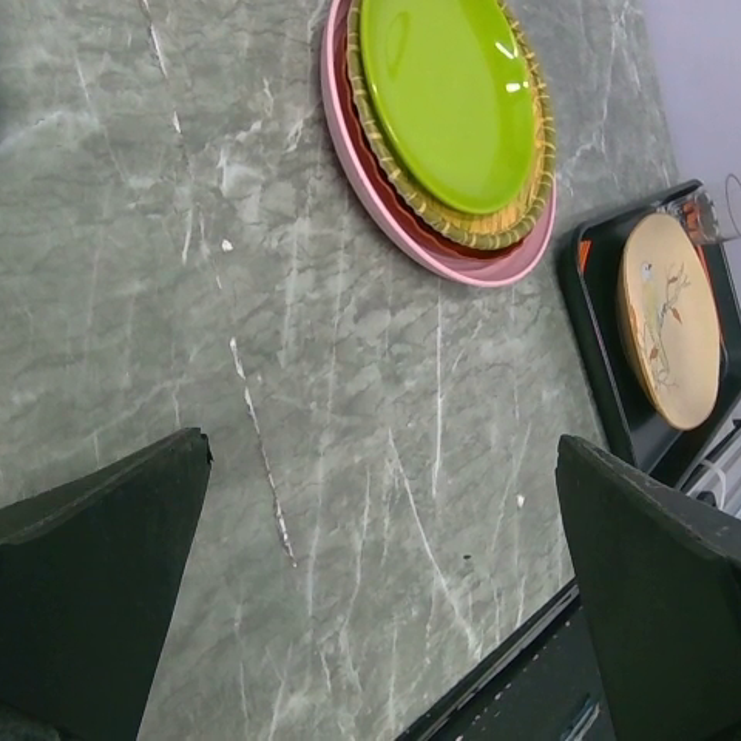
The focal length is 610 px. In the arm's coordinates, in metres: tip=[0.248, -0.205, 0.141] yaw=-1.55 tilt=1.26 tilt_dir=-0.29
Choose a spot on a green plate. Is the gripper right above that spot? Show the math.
Green plate: at (443, 62)
Spot straight below the gripper: (165, 475)
Error right in the image ≈ 0.118 m
Error up in the image ≈ 0.245 m
Image right, in the arm's axes = (cos(yaw), sin(yaw)) = (cos(-1.55), sin(-1.55)) = (0.021, -1.000)
Image up, in the arm's axes = (-sin(yaw), cos(yaw)) = (1.000, 0.021)
Move = error right * image right + error up * image up = 0.118 * (0.021, -1.000) + 0.245 * (1.000, 0.021) = (0.247, -0.113) m
Target = tip + move = (0.248, -0.205) + (0.247, -0.113) = (0.495, -0.318) m
Length of the move = sqrt(0.247^2 + (-0.113)^2) = 0.272 m
Lined up (within 0.02 m)? 0.272 >= 0.02, so no
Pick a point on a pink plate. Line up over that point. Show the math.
Pink plate: at (488, 274)
Spot straight below the gripper: (165, 475)
Error right in the image ≈ 0.170 m
Error up in the image ≈ 0.131 m
Image right, in the arm's axes = (cos(yaw), sin(yaw)) = (cos(-1.55), sin(-1.55)) = (0.021, -1.000)
Image up, in the arm's axes = (-sin(yaw), cos(yaw)) = (1.000, 0.021)
Move = error right * image right + error up * image up = 0.170 * (0.021, -1.000) + 0.131 * (1.000, 0.021) = (0.135, -0.167) m
Target = tip + move = (0.248, -0.205) + (0.135, -0.167) = (0.383, -0.372) m
Length of the move = sqrt(0.135^2 + (-0.167)^2) = 0.215 m
Already lined up (within 0.02 m)? 0.215 >= 0.02, so no
